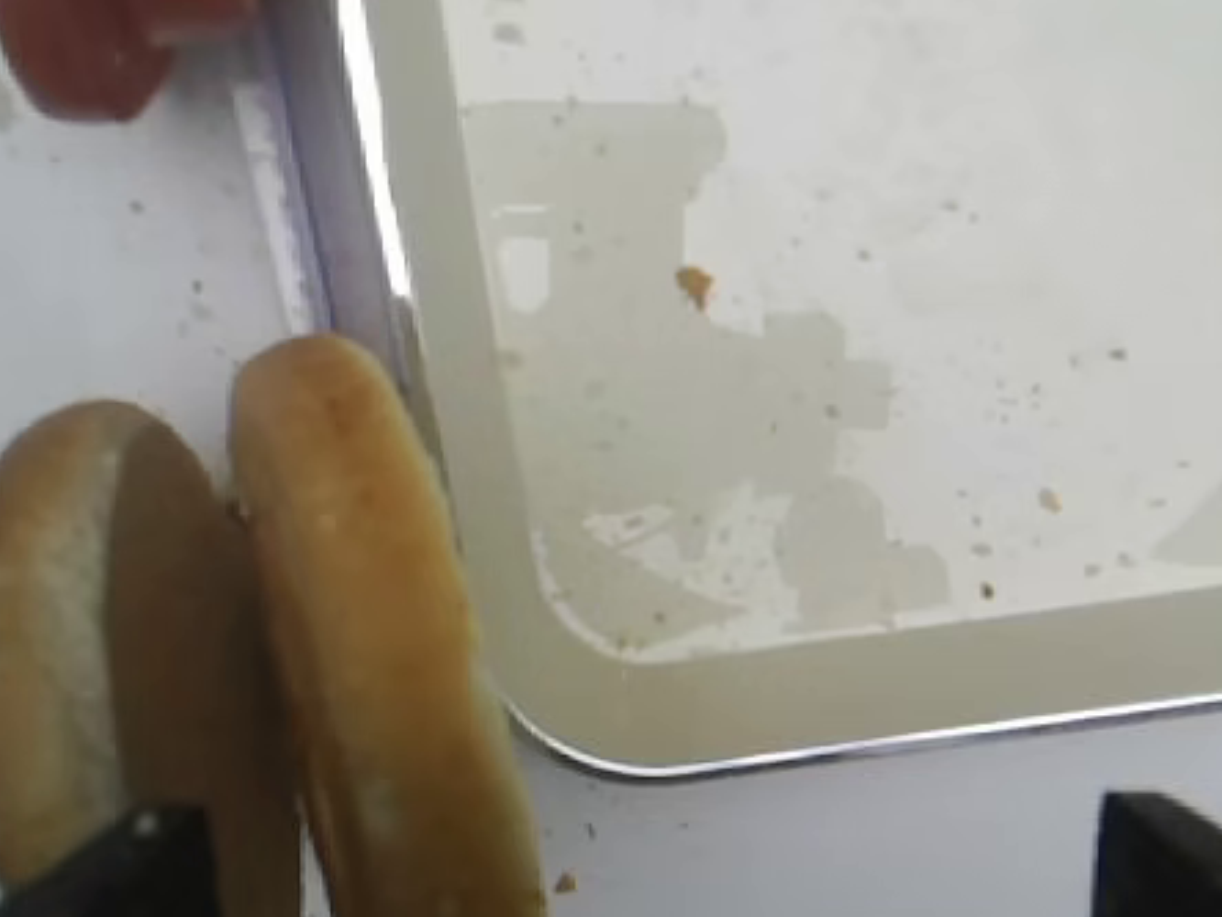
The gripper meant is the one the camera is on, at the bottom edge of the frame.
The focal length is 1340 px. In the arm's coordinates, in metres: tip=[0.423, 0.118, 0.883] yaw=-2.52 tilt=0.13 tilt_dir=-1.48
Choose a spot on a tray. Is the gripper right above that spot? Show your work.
Tray: at (920, 676)
Spot straight below the gripper: (606, 590)
Gap right in the picture ~ 0.049 m
Gap up in the picture ~ -0.012 m
Picture right, in the arm's axes = (cos(yaw), sin(yaw)) = (cos(-2.52), sin(-2.52)) = (-0.813, -0.582)
Picture up, in the arm's axes = (-sin(yaw), cos(yaw)) = (0.582, -0.813)
Move = gap right * picture right + gap up * picture up = 0.049 * (-0.813, -0.582) + (-0.012) * (0.582, -0.813) = (-0.047, -0.019) m
Target = tip + move = (0.423, 0.118) + (-0.047, -0.019) = (0.376, 0.099) m
Length of the move = sqrt((-0.047)**2 + (-0.019)**2) = 0.051 m
Lined up (within 0.02 m)? 0.051 >= 0.02, so no
